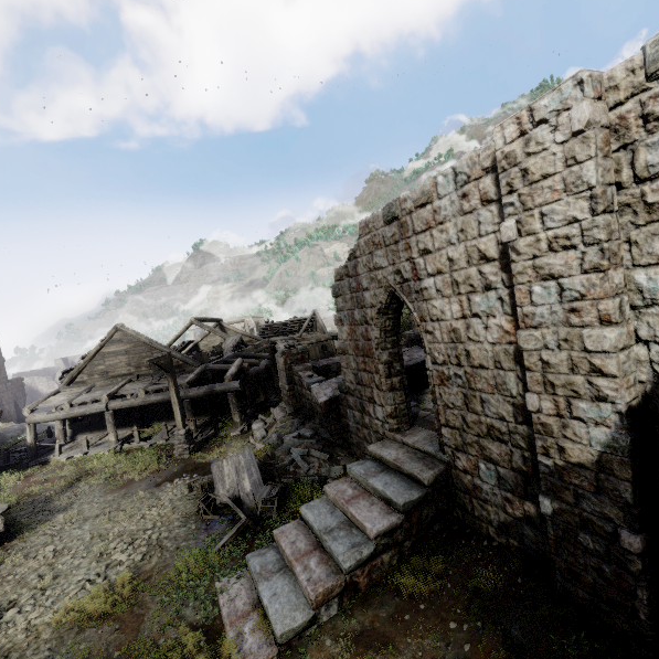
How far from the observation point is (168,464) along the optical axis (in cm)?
1570

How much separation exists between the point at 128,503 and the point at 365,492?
9.20 meters

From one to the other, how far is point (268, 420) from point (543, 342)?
597 inches

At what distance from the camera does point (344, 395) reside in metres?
12.2

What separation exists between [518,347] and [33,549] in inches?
562

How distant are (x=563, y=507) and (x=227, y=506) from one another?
371 inches

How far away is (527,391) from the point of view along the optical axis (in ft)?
19.1

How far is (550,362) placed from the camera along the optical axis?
4983 millimetres

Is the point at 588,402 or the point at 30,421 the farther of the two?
the point at 30,421

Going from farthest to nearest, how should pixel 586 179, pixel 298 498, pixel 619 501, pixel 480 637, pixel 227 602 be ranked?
pixel 298 498
pixel 227 602
pixel 480 637
pixel 619 501
pixel 586 179

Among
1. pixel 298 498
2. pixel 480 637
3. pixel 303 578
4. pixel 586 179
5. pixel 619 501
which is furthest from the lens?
pixel 298 498

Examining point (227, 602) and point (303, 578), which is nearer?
point (303, 578)

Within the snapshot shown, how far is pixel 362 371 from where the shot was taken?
10.8 metres

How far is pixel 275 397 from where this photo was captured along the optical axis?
23206 mm

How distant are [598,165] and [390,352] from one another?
6.31 meters

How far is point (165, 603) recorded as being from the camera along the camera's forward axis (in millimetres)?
7571

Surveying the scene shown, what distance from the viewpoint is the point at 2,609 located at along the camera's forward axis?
8.38 metres

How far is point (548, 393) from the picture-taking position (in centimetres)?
510

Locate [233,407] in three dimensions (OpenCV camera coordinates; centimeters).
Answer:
(-492, 404, 1831)

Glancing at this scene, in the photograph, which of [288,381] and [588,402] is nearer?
[588,402]

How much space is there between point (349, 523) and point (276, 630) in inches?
92.1

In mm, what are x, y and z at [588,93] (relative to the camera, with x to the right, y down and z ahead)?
(3004, -2730, 4010)

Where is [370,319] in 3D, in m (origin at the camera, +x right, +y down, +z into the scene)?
(1.15, -0.27, 9.82)
